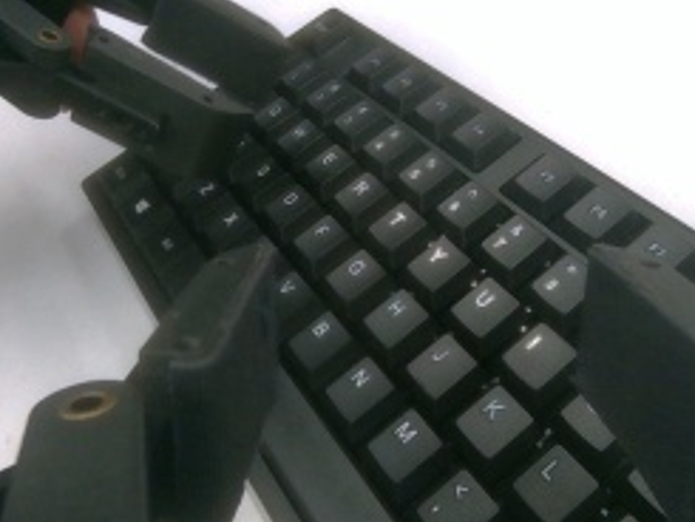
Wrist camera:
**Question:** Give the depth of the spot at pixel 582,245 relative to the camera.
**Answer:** It's 16.1 centimetres away.

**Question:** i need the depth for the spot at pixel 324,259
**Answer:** Close to 18.3 centimetres.

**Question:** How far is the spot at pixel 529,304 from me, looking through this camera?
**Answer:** The camera is 15.9 centimetres from the spot at pixel 529,304.

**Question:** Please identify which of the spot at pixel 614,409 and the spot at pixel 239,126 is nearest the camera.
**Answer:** The spot at pixel 614,409, by the look of it.

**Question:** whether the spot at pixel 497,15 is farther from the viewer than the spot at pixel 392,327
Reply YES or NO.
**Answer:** YES.

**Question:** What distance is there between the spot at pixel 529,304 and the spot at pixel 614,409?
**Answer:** Around 7.1 centimetres.

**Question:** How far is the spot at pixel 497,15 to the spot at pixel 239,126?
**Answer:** Just about 14.9 centimetres.

